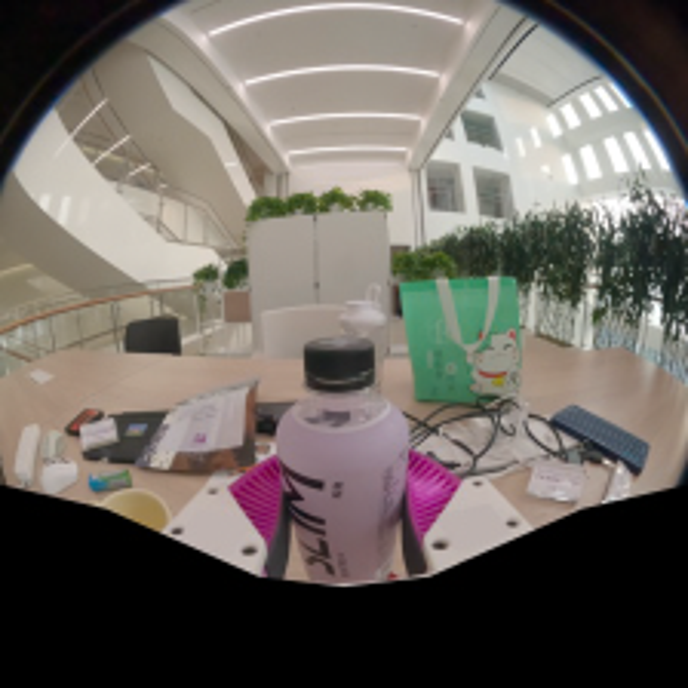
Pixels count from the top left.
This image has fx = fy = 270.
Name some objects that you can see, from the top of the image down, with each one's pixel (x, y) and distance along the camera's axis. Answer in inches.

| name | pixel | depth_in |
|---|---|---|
| green plant | [367, 198] | 108.2 |
| green plant | [333, 198] | 107.6 |
| green plant | [299, 201] | 108.2 |
| green plant | [262, 207] | 107.5 |
| green plant | [474, 250] | 150.5 |
| green plant | [520, 256] | 109.1 |
| white partition cabinet | [293, 259] | 110.5 |
| green plant | [413, 265] | 111.0 |
| green plant | [238, 274] | 119.2 |
| green plant | [207, 274] | 116.2 |
| white bottle | [363, 317] | 18.8 |
| white chair | [284, 333] | 38.3 |
| green gift bag | [462, 336] | 18.9 |
| black chair | [142, 336] | 50.3 |
| black cable | [492, 406] | 17.6 |
| black laptop | [136, 431] | 14.5 |

